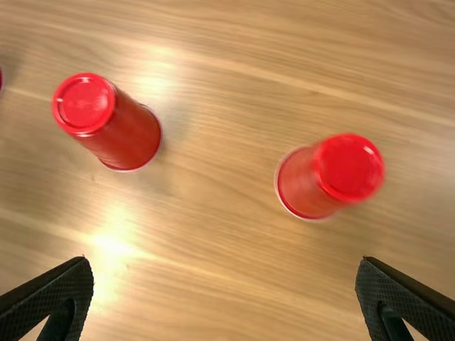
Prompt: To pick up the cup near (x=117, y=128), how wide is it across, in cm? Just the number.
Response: 6.9

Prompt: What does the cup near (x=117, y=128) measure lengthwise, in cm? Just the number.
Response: 13.3

